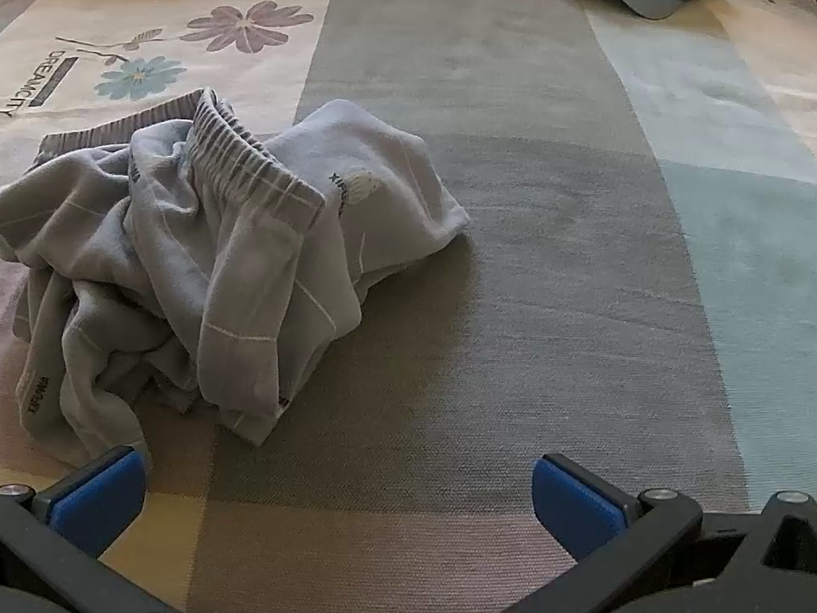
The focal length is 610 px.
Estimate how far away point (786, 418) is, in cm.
25.1
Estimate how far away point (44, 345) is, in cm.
22.5
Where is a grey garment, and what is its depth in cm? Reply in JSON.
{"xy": [192, 259], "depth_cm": 20.7}
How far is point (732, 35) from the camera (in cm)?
50.5
